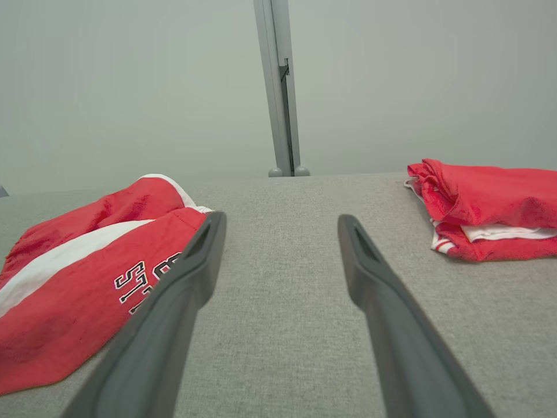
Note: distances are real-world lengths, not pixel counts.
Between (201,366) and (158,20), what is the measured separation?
68.7cm

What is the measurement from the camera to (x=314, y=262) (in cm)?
26.8

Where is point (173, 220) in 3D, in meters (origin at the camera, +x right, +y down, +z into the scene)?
(-0.100, 0.011, 0.275)

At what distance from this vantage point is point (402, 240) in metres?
0.282

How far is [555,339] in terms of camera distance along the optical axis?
7.20 inches

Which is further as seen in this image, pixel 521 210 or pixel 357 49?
pixel 357 49

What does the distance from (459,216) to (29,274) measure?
14.35 inches

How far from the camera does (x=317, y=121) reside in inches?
26.54

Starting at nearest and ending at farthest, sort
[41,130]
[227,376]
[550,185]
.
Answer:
1. [227,376]
2. [550,185]
3. [41,130]

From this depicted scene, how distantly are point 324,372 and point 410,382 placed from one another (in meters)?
0.152

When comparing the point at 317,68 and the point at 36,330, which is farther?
the point at 317,68

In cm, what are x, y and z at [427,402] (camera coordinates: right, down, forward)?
(2.7, 3.5, 5.0)

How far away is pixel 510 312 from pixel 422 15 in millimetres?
561

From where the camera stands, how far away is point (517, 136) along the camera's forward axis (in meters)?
0.615

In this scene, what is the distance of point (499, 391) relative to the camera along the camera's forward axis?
0.163m

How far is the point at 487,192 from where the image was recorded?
0.265 meters

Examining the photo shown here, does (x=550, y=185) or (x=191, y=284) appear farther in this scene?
(x=550, y=185)

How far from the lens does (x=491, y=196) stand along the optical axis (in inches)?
10.13

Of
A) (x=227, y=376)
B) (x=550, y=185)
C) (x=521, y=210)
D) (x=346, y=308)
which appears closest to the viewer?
(x=227, y=376)

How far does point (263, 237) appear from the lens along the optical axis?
310mm

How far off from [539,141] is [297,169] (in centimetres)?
56.3

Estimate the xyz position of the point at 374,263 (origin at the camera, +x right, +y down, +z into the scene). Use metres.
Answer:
(0.028, 0.016, 0.081)

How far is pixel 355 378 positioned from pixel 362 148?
59.5cm
